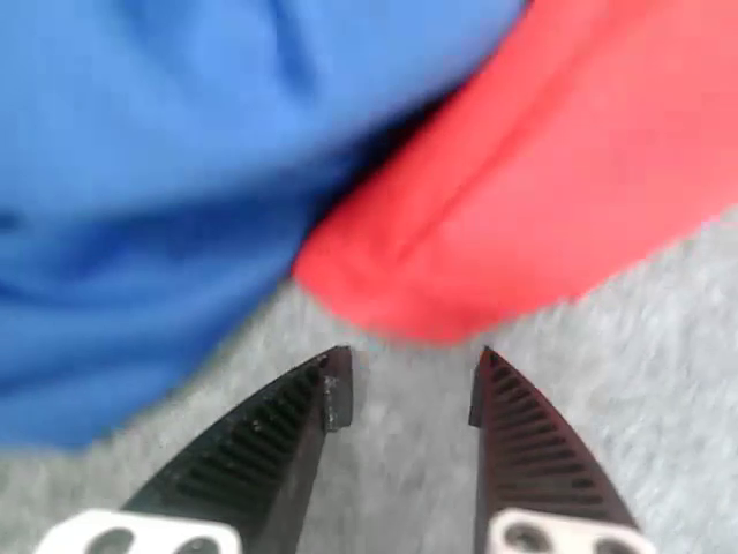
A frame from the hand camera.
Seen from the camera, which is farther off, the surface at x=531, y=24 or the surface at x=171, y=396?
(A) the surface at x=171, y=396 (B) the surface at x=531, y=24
A
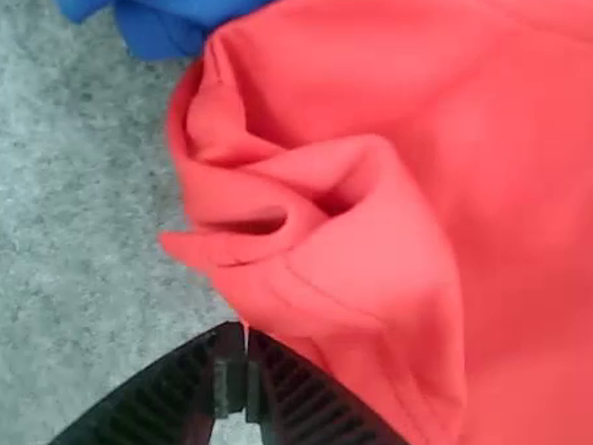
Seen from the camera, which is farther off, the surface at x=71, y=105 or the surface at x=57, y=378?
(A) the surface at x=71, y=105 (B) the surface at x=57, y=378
B
